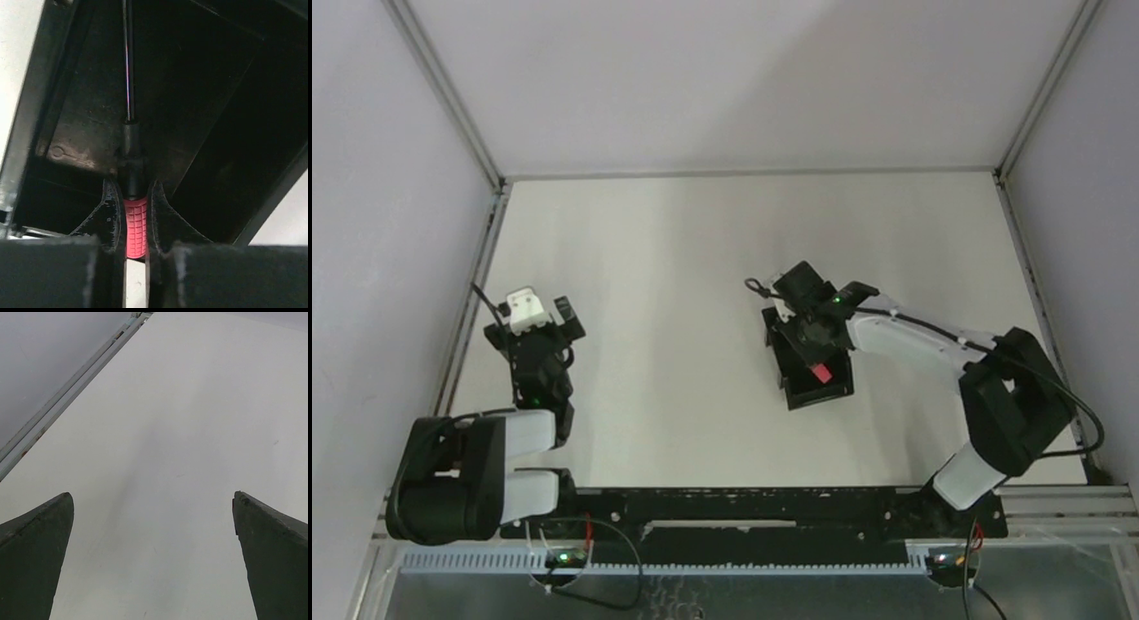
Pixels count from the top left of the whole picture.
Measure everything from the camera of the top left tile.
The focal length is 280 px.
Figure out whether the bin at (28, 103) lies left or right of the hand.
Left.
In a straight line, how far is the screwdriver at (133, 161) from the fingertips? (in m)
The gap is 0.030 m.
